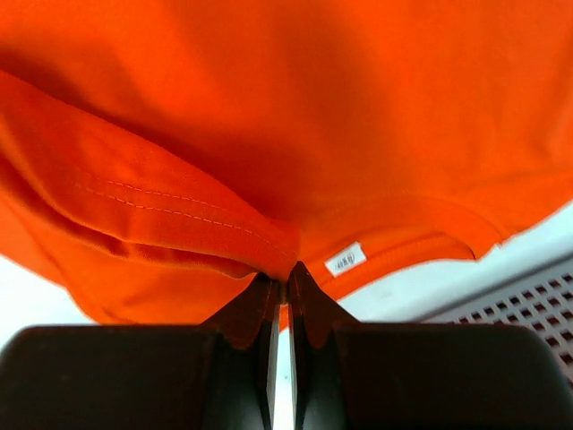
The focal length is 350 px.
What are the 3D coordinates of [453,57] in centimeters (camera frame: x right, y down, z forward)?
(7.5, -6.8, 15.3)

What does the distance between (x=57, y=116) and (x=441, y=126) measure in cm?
17.5

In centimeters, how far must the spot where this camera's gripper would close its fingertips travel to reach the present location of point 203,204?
4.3

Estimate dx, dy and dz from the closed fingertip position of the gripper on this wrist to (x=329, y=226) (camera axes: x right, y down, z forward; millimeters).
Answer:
(27, -13, 60)

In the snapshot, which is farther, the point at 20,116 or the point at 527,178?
the point at 527,178

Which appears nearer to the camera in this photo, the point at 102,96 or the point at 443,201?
the point at 102,96

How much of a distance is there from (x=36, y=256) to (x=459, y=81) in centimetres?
22.5

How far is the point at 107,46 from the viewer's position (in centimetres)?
13.1

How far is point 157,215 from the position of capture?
149 mm

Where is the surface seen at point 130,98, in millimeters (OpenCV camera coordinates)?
(-64, -48, 147)

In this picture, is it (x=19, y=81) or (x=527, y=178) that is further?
(x=527, y=178)

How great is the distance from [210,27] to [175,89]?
3.0 cm

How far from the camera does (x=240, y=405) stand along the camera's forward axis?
5.5 cm

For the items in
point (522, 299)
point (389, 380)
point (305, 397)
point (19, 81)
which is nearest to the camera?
point (389, 380)

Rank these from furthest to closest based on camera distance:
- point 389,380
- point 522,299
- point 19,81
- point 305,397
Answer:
point 522,299 → point 19,81 → point 305,397 → point 389,380

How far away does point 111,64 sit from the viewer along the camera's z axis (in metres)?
0.136

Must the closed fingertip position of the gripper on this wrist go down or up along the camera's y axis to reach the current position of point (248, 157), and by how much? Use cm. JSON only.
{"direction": "up", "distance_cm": 4.8}

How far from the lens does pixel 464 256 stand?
24.9 centimetres

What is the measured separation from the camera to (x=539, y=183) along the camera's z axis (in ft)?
0.701

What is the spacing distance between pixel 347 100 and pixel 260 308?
10.8cm

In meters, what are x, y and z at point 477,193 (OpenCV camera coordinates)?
(0.119, -0.012, 0.214)

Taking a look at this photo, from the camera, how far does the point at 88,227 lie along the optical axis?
0.158 m

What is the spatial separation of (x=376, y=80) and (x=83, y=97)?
4.88 inches

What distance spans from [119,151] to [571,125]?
23.3 centimetres

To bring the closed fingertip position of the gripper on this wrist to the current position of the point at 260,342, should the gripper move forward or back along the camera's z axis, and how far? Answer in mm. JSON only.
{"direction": "back", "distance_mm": 84}

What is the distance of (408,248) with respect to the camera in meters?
0.237

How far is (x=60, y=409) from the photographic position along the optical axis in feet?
0.096
